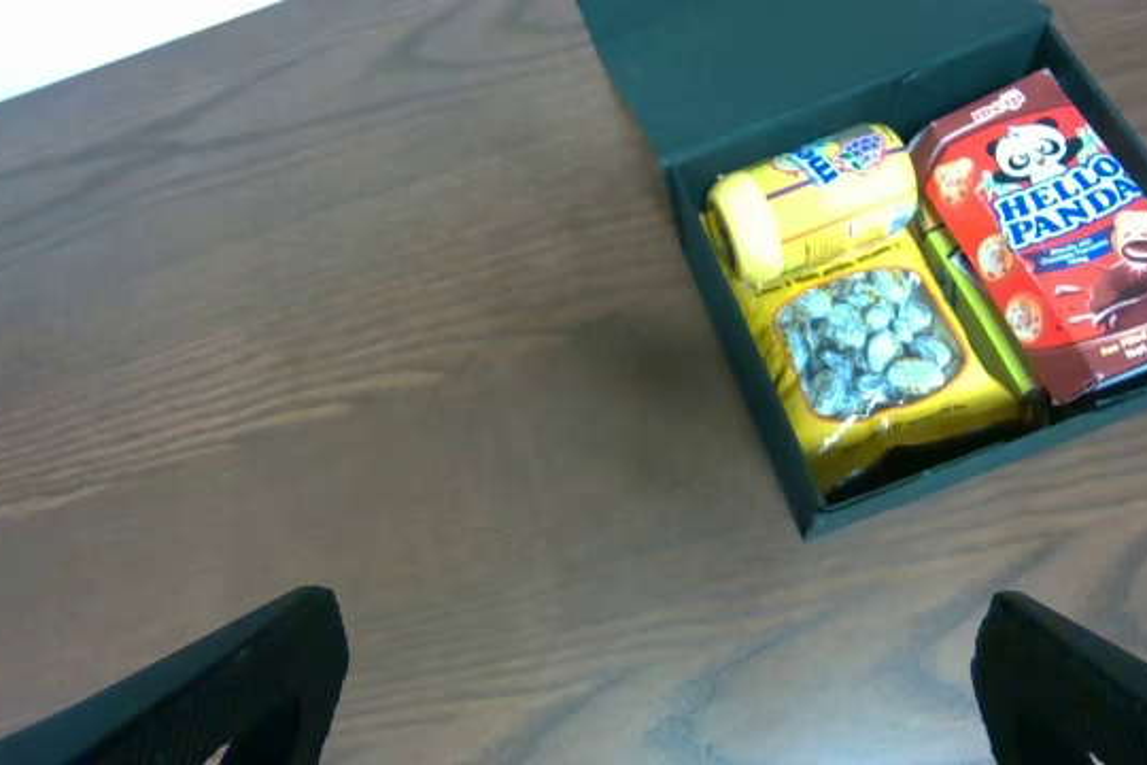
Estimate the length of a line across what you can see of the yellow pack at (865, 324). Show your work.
Physical size ≈ 9.9 cm
Opposite edges: (838, 261), (916, 443)
Size in pixels = sqrt((916 - 838)^2 + (443 - 261)^2) = 198 px
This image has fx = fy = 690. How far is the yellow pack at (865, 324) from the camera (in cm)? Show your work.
Distance from the camera = focal length * physical size / size in pixels = 690 * 9.9 / 198 = 34.5 cm
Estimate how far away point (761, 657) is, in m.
0.330
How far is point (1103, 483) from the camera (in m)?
0.330
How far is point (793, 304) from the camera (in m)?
0.348
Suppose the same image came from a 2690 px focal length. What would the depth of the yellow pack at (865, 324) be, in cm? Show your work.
Distance from the camera = focal length * physical size / size in pixels = 2690 * 9.9 / 198 = 134.5 cm
